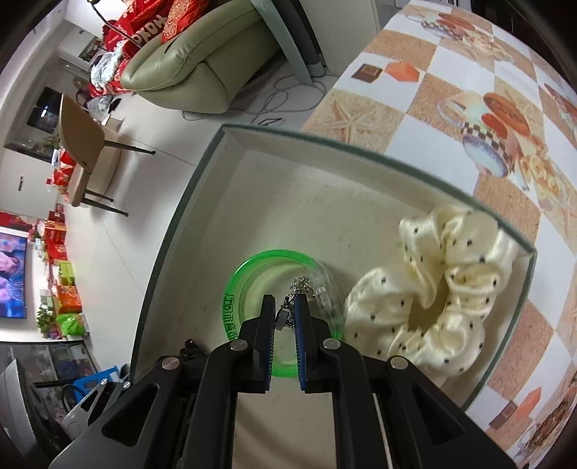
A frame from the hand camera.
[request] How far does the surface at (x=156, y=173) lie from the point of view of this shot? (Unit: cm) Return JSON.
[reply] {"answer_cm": 112}
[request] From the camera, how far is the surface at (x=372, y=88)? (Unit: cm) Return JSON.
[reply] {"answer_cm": 13}
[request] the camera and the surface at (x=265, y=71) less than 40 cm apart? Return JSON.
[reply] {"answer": false}
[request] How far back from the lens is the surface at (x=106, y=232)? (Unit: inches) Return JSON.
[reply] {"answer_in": 52}
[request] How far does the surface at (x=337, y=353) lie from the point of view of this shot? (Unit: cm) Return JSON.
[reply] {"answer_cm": 7}
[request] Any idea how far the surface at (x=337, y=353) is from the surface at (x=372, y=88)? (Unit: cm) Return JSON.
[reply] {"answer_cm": 18}
